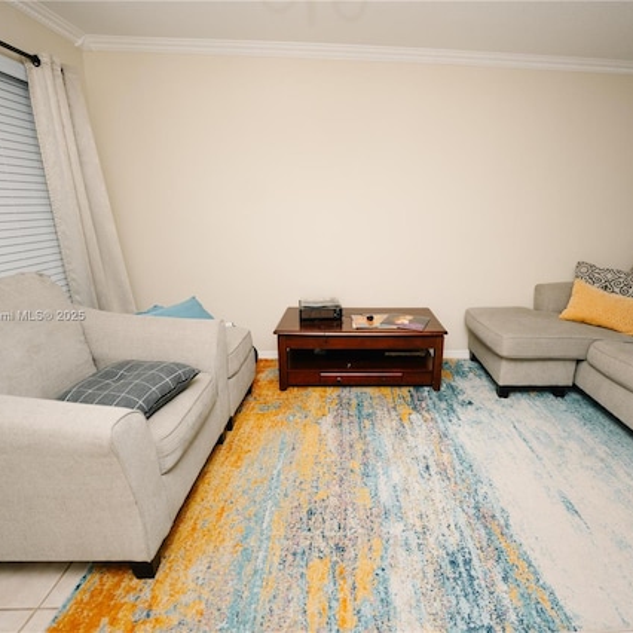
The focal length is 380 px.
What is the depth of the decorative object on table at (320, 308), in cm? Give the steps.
Endpoints: (298, 310), (342, 309)
True span ≈ 31.6 cm
Span in the image = √((342 - 298)² + (310 - 309)²) = 44 px
Depth = focal length × true span / span in the image = 380 × 31.6 / 44 = 272.9 cm
